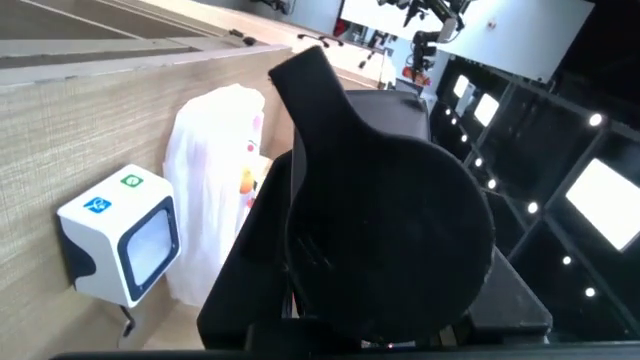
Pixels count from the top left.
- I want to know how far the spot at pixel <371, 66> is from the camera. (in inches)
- 41.8 inches
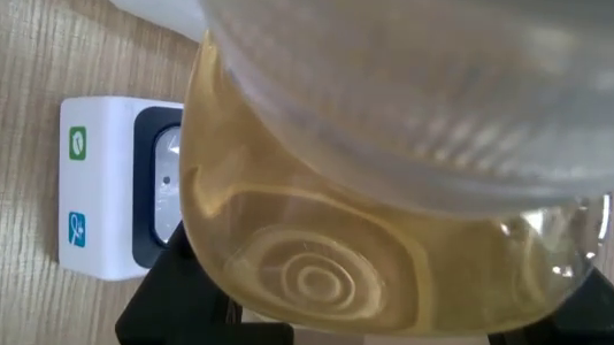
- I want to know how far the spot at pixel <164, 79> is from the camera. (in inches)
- 10.1 inches
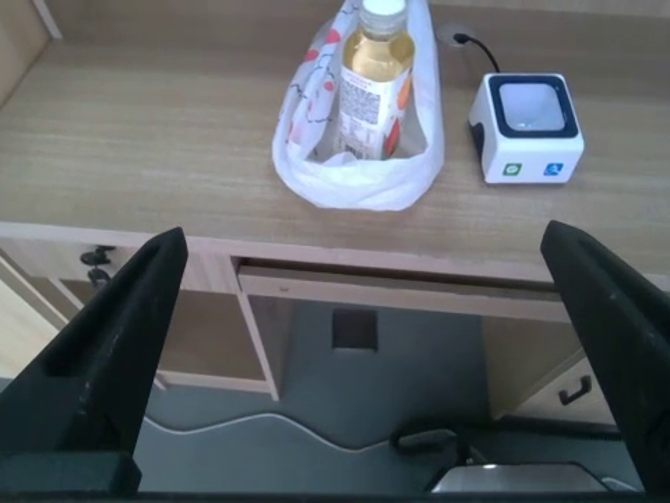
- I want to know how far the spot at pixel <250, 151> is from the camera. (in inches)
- 21.3 inches
